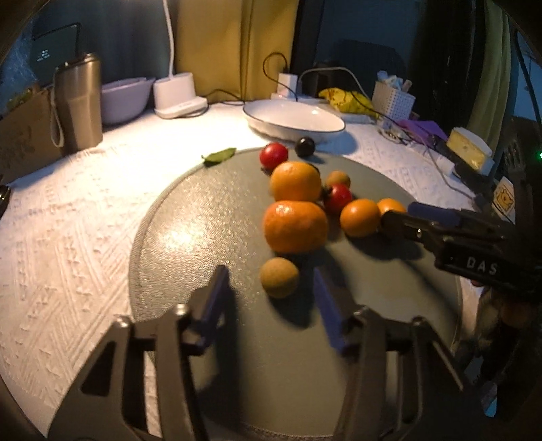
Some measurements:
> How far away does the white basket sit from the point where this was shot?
Around 17 inches.
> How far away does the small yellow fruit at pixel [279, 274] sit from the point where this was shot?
Around 4 inches.
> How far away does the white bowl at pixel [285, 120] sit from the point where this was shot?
Around 14 inches.
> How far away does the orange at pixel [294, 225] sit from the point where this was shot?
Around 5 inches.
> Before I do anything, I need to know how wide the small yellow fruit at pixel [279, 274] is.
Around 1 inch.
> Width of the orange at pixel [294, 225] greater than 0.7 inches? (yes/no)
Yes.
